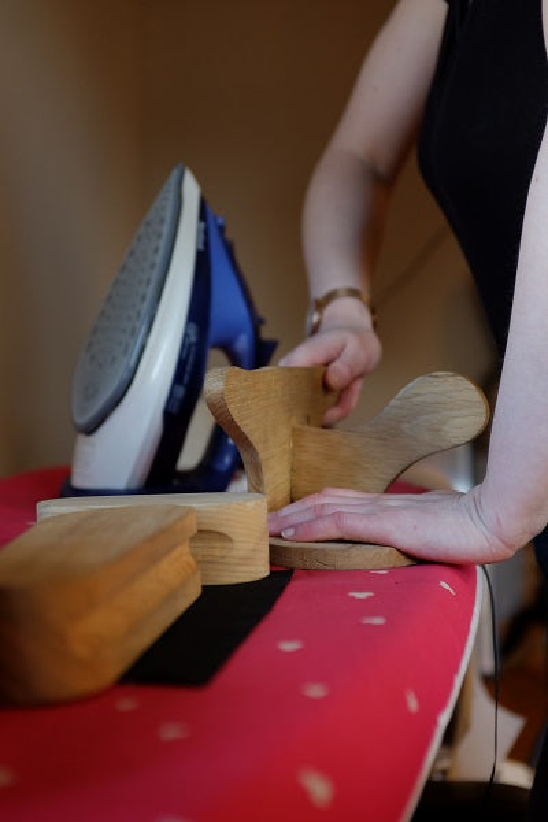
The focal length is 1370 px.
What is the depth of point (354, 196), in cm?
137.3
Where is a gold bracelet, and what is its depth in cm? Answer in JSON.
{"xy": [329, 299], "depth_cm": 128.8}
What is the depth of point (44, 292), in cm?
147.4
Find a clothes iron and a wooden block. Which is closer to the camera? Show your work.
Clothes iron: at (162, 354), depth ≈ 116.5 cm
Wooden block: at (329, 452), depth ≈ 105.0 cm
Depths: 105.0 < 116.5
Answer: wooden block
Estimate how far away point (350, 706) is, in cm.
72.0
